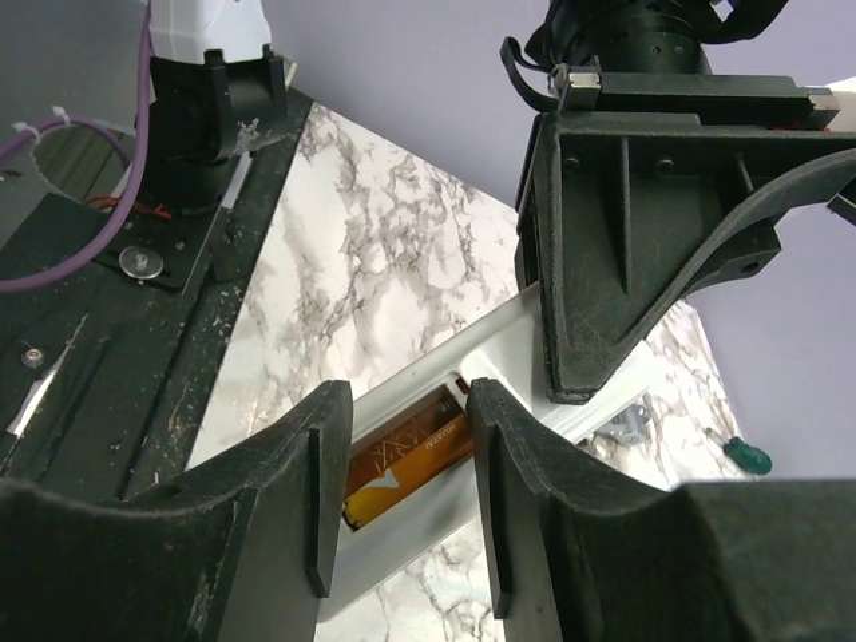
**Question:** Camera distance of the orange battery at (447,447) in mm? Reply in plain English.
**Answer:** It's 148 millimetres away.

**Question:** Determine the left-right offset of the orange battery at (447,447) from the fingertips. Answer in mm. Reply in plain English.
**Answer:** About 10 millimetres to the right, I think.

